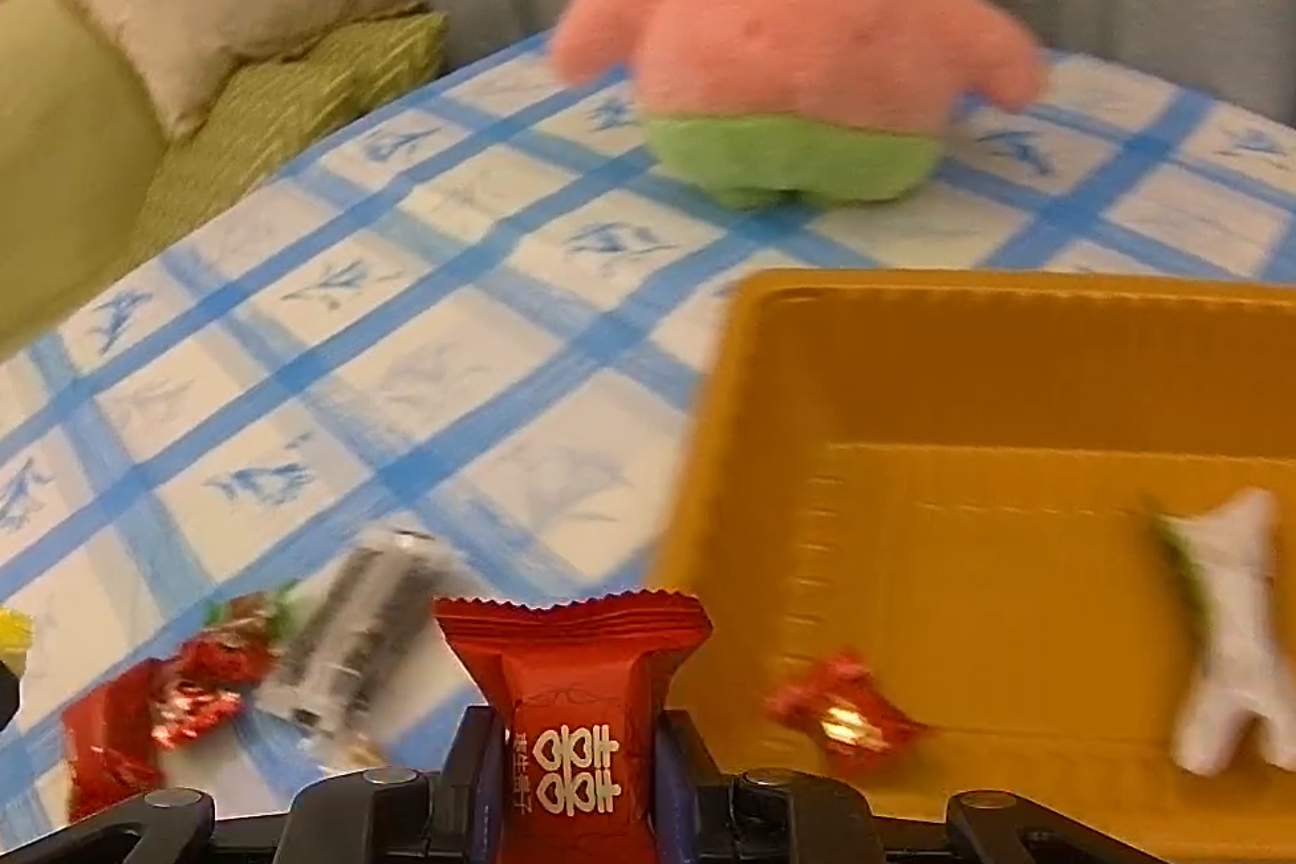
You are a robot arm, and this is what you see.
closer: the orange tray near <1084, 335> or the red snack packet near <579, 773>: The red snack packet.
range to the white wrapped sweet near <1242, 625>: 0.255m.
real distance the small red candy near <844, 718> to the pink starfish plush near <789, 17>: 0.311m.
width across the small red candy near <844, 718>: 0.025m.
